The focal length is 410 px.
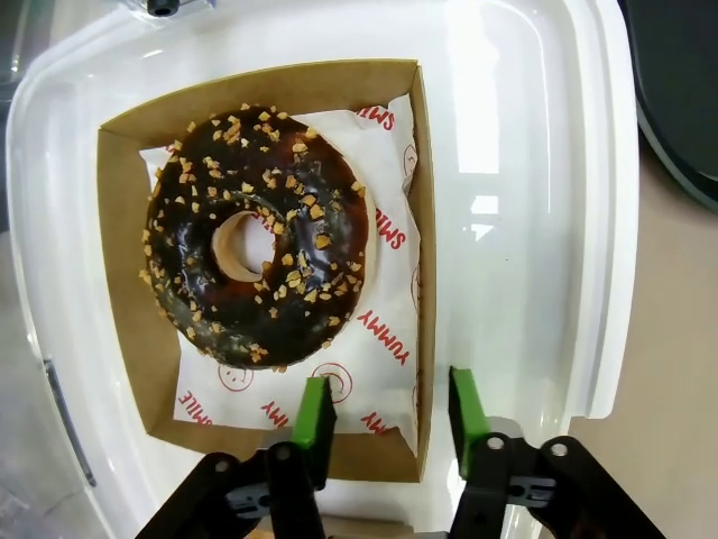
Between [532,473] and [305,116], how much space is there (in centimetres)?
13.8

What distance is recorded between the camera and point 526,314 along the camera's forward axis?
0.147 metres

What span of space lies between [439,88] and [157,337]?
160 mm

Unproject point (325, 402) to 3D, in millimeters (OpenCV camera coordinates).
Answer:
(-11, 43, 132)

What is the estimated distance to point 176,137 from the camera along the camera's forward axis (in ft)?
0.489

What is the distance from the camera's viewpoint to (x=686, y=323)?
0.135 m

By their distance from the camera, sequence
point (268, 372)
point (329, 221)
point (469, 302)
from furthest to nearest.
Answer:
1. point (268, 372)
2. point (469, 302)
3. point (329, 221)

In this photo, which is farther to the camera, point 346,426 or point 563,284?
point 346,426

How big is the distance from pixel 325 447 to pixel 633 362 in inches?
5.19

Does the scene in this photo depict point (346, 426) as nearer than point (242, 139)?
No

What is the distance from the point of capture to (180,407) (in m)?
0.174

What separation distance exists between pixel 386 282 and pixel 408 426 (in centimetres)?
6.0

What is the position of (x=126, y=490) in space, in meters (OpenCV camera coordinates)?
(-0.169, 0.156, 0.232)

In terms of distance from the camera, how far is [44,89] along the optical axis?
162mm

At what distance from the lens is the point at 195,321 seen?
135mm

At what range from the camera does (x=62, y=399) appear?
0.207 m

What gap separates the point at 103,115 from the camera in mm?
172
